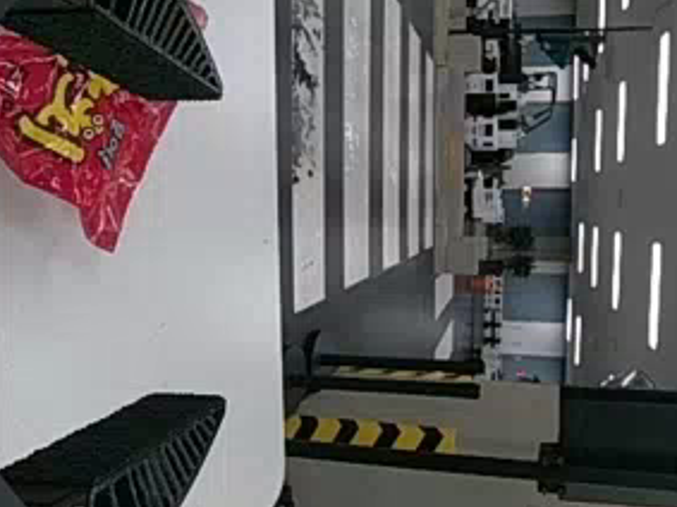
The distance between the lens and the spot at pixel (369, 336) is 3.8 m.
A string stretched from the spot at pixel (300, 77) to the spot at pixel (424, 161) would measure 3.4 m.
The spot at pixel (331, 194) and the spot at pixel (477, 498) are 1.7 m apart.
